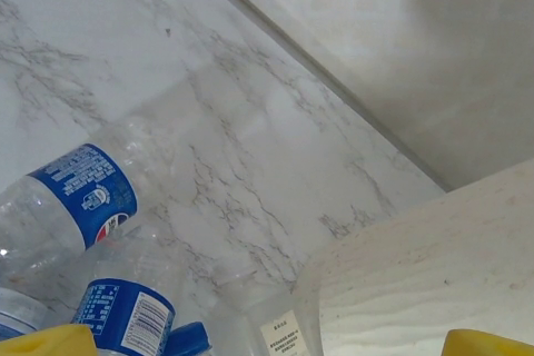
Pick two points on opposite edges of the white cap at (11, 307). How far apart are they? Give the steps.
Real size: about 1.8 cm
Opposite edges: (6, 326), (17, 292)
Size in the image = sqrt((17 - 6)^2 + (326 - 292)^2) = 36 px
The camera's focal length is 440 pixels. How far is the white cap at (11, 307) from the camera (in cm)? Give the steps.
Distance = focal length * real size / size in the image = 440 * 1.8 / 36 = 22.0 cm
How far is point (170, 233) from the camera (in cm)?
34.2
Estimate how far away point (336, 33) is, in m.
0.500
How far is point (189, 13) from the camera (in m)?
0.418
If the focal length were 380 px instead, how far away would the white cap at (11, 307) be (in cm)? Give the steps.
Distance = focal length * real size / size in the image = 380 * 1.8 / 36 = 19.0 cm
